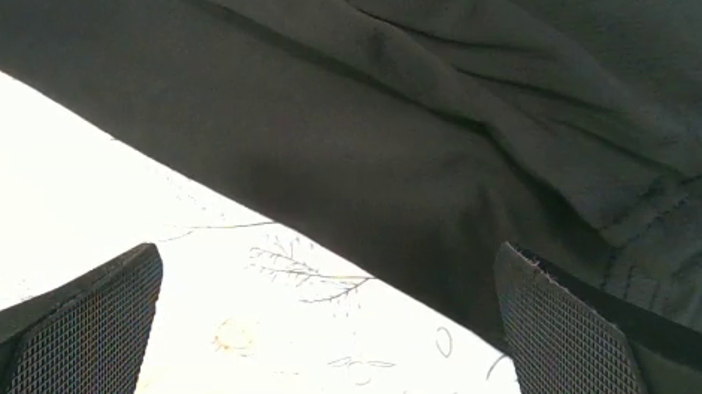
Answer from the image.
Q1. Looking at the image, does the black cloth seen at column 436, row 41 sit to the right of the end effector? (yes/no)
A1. yes

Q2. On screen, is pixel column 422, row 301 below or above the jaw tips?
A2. below

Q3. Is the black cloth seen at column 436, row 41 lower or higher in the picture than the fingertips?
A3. higher

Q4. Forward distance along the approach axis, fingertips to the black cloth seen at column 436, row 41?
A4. 2.5 inches

